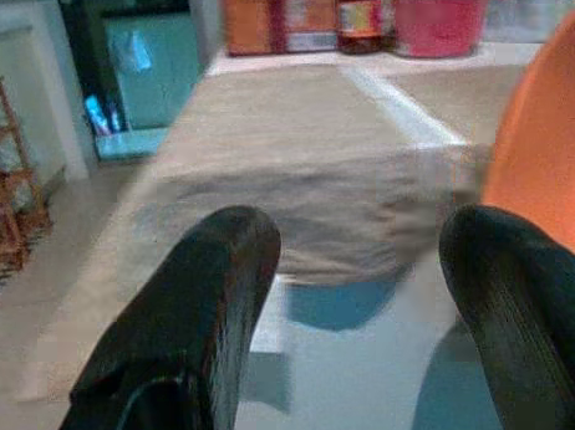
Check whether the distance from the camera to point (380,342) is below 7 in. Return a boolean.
False
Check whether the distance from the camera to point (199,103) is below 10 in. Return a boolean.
False
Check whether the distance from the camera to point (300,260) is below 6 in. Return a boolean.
False
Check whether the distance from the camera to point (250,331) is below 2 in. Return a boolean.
False
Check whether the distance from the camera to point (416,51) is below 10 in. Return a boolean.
False
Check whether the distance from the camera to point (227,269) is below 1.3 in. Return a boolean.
False
